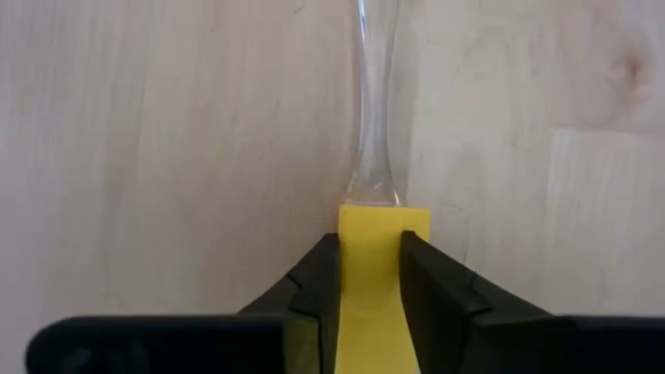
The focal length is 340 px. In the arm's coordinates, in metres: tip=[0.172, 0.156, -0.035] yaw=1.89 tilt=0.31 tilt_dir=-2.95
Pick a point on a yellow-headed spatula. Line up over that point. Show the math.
Yellow-headed spatula: pixel (371, 224)
Going straight down, the gripper lands at: (366, 245)
Offset right in the image ≈ -0.001 m
Offset up in the image ≈ 0.010 m
Image right, in the arm's axes = (cos(yaw), sin(yaw)) = (cos(1.89), sin(1.89)) = (-0.314, 0.949)
Image up, in the arm's axes = (-sin(yaw), cos(yaw)) = (-0.949, -0.314)
Move = offset right × image right + offset up × image up = -0.001 × (-0.314, 0.949) + 0.010 × (-0.949, -0.314) = (-0.009, -0.004) m
Target = tip + move = (0.172, 0.156) + (-0.009, -0.004) = (0.163, 0.152) m
Length of the move = √((-0.009)² + (-0.004)²) = 0.010 m
Lined up before moving (within 0.02 m)? 0.010 < 0.02, so yes
